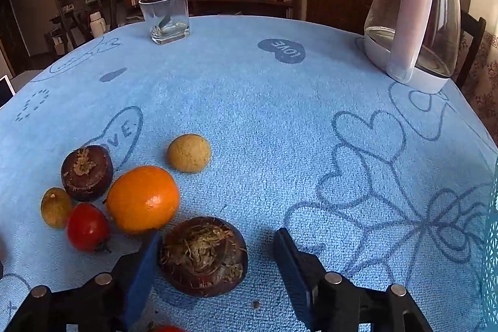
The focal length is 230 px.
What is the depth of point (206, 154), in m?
0.145
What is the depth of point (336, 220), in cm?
12.2
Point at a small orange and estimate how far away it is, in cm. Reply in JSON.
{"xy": [142, 200], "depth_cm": 11.2}
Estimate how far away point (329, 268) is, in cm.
10.6
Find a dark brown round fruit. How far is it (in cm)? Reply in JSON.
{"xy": [203, 260], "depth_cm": 9.8}
